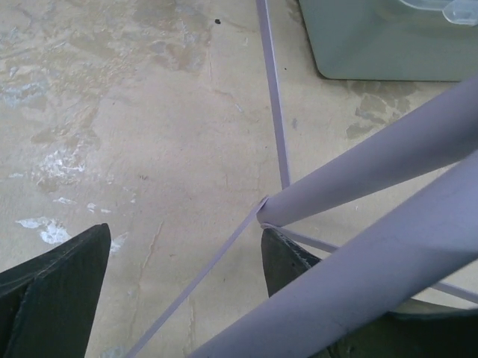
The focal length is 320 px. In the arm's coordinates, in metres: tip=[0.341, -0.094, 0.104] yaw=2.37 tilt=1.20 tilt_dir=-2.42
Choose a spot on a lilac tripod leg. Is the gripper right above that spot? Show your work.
Lilac tripod leg: at (451, 224)
Spot straight below the gripper: (164, 257)
Gap right in the image ≈ 0.024 m
Gap up in the image ≈ -0.017 m (measured parallel to the ground, though from here the point appears above the landing spot)
Image right, in the arm's axes = (cos(yaw), sin(yaw)) = (cos(2.37), sin(2.37)) = (-0.717, 0.697)
Image up, in the arm's axes = (-sin(yaw), cos(yaw)) = (-0.697, -0.717)
Move = gap right * image right + gap up * image up = 0.024 * (-0.717, 0.697) + (-0.017) * (-0.697, -0.717) = (-0.005, 0.029) m
New position = tip + move = (0.341, -0.094) + (-0.005, 0.029) = (0.336, -0.065) m
Distance to move = sqrt((-0.005)^2 + 0.029^2) = 0.029 m
Lined up (within 0.02 m)? 0.029 >= 0.02, so no
